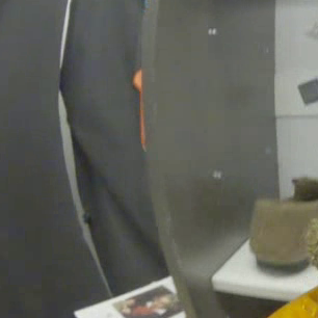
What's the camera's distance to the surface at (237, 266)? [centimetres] around 34.6 centimetres
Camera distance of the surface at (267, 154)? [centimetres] around 45.2 centimetres
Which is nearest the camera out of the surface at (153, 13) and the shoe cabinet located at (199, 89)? the surface at (153, 13)
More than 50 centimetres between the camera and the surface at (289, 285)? no
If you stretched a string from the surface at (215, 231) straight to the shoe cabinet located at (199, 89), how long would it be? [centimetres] around 17.1 centimetres
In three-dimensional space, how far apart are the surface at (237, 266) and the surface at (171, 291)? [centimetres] around 36.3 centimetres
